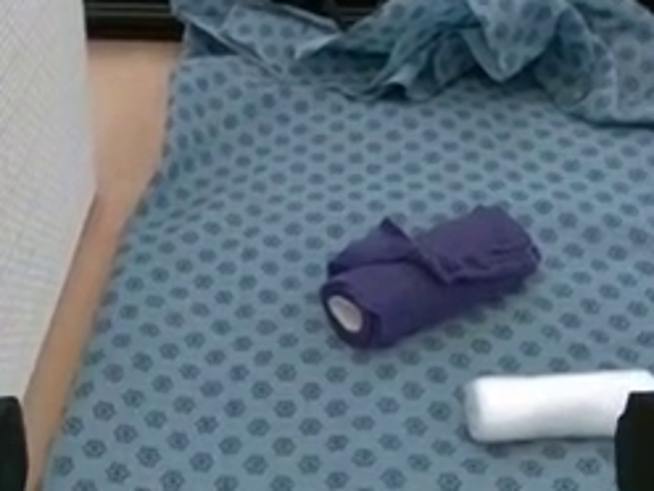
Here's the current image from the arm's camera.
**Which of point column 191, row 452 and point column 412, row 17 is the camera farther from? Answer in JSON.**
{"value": "point column 412, row 17"}

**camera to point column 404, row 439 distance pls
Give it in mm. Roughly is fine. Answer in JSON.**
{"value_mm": 364}

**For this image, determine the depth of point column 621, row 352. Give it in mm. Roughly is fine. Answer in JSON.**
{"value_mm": 405}

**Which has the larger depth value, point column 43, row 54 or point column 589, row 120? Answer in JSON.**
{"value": "point column 589, row 120"}

